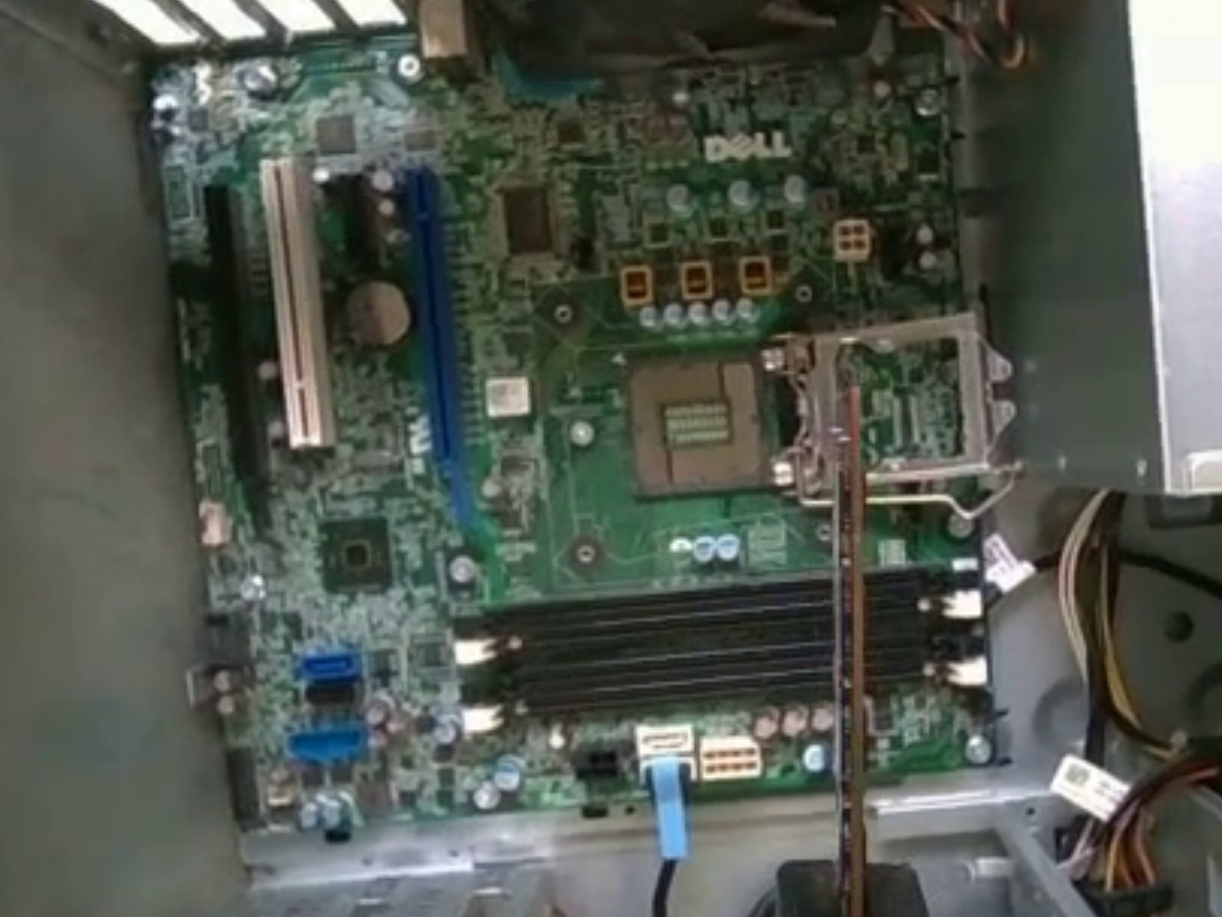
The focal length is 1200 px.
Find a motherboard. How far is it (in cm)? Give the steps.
Position in the image: (526, 339)
Opposite edges: (195, 450), (999, 393)
Apparent size = sqrt((999 - 195)^2 + (450 - 393)^2) = 806 px
Real size: about 24.9 cm
Depth = focal length * real size / apparent size = 1200 * 24.9 / 806 = 37.1 cm
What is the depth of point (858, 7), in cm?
28.5
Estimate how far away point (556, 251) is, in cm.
37.0
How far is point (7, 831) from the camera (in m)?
0.27
